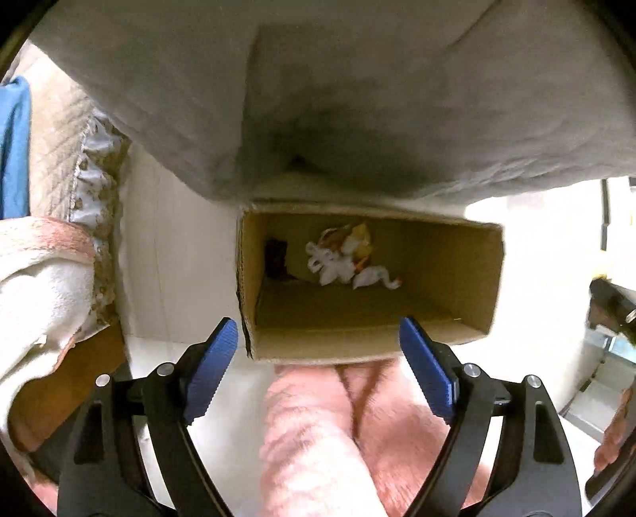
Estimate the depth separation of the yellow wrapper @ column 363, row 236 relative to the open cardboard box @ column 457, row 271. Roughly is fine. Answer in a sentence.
Depth-wise, the yellow wrapper @ column 363, row 236 exceeds the open cardboard box @ column 457, row 271 by 17 cm.
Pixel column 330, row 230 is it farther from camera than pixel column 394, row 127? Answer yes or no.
Yes.
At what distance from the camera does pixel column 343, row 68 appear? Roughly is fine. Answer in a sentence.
The camera is separated from pixel column 343, row 68 by 14 cm.
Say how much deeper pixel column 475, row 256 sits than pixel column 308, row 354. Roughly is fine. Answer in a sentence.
Seen from the camera, pixel column 475, row 256 lies further off than pixel column 308, row 354 by about 8 cm.
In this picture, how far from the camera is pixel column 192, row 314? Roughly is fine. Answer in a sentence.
Looking through the camera, pixel column 192, row 314 is about 58 cm away.
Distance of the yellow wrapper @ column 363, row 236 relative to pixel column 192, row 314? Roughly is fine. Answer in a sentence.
Going straight from pixel column 192, row 314 to the yellow wrapper @ column 363, row 236 covers 50 cm.
